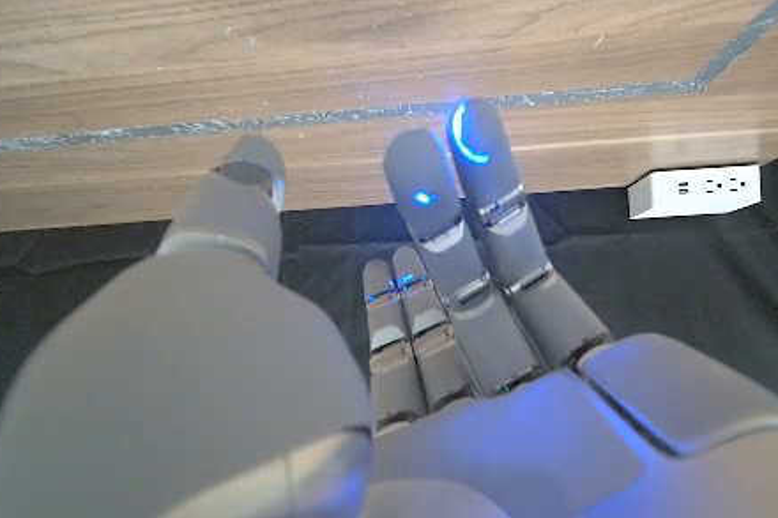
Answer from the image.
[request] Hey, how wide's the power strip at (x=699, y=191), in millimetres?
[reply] The real-world width of the power strip at (x=699, y=191) is close to 55 millimetres.
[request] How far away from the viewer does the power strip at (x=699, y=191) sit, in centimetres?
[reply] In this image, the depth of the power strip at (x=699, y=191) is roughly 50.4 centimetres.
